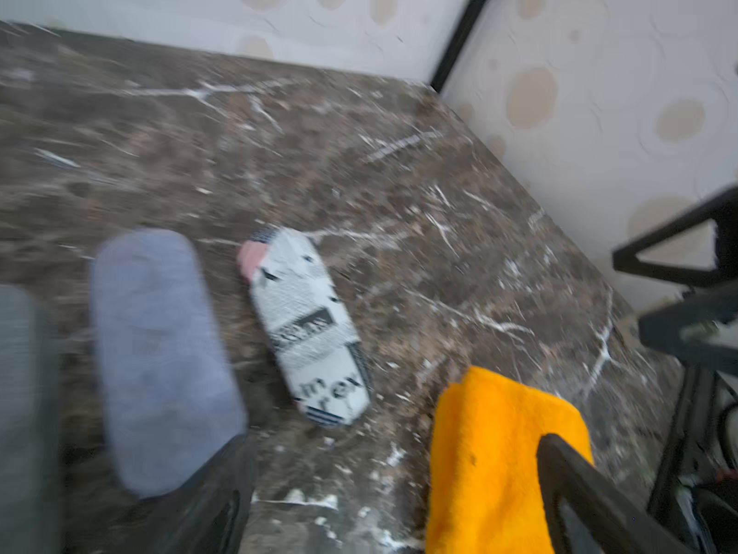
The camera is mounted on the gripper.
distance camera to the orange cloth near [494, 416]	22.8 cm
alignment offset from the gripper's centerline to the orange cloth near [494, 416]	7.4 cm right / 10.1 cm down
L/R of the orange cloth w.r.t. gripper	right
